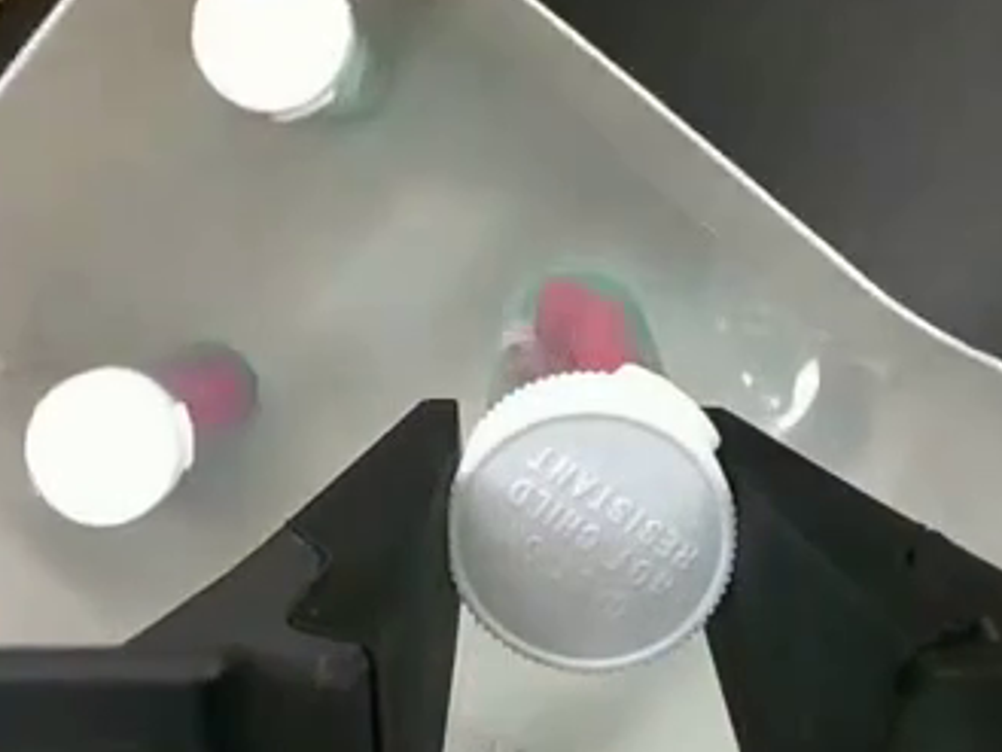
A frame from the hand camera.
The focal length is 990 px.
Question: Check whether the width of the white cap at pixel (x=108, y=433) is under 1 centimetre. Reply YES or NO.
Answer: NO.

